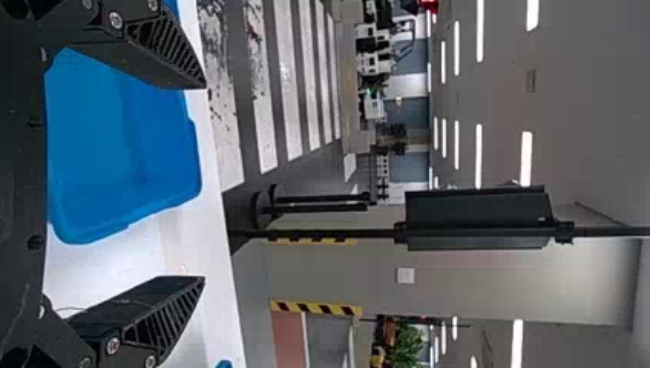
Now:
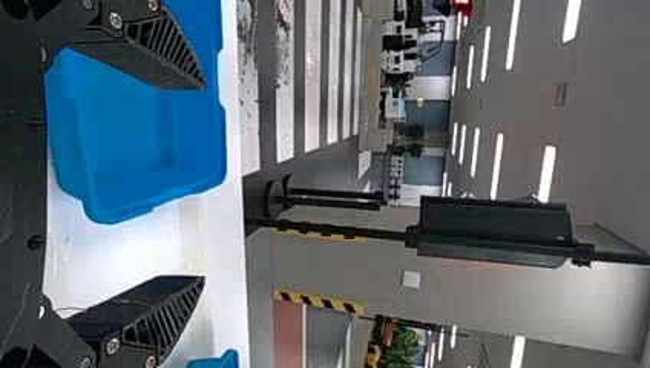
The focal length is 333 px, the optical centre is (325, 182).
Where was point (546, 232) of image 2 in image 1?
[528, 214]
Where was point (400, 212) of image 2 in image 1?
[389, 210]
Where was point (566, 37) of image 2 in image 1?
[529, 26]
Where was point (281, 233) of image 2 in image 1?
[272, 243]
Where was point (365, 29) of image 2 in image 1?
[337, 35]
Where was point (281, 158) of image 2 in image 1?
[265, 169]
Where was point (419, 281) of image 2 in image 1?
[413, 276]
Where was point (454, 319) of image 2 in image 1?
[451, 310]
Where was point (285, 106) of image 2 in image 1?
[264, 116]
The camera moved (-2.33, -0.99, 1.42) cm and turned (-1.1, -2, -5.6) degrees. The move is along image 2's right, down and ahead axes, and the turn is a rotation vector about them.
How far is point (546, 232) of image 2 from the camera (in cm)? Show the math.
In image 1: (528, 214)
Lens distortion: small
Corrected for the turn = (528, 214) rotated by (1.1, 2, 5.6) degrees = (540, 229)
Disparity in x = 540 - 546 = -6 px, too small to triangulate
Estimated depth ~ 160.3 cm
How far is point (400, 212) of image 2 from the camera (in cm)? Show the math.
In image 1: (389, 210)
Lens distortion: small
Corrected for the turn = (389, 210) rotated by (1.1, 2, 5.6) degrees = (398, 210)
Disparity in x = 398 - 400 = -2 px, too small to triangulate
Estimated depth ~ 298.4 cm
